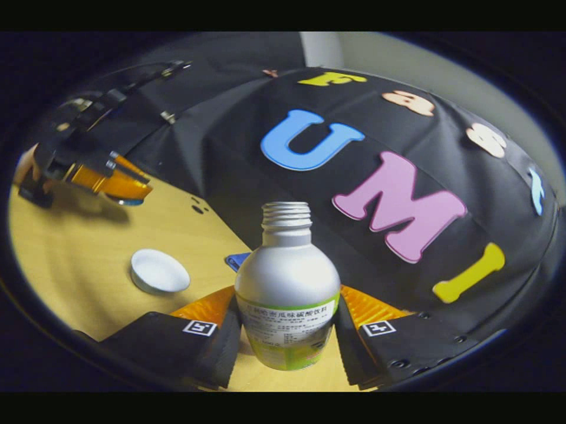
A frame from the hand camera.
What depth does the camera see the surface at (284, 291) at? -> 8.5 centimetres
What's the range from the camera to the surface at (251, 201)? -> 61.4 centimetres
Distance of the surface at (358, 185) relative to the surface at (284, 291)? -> 47.4 centimetres
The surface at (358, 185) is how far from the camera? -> 48.3 centimetres
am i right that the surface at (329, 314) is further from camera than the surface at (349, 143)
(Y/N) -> N
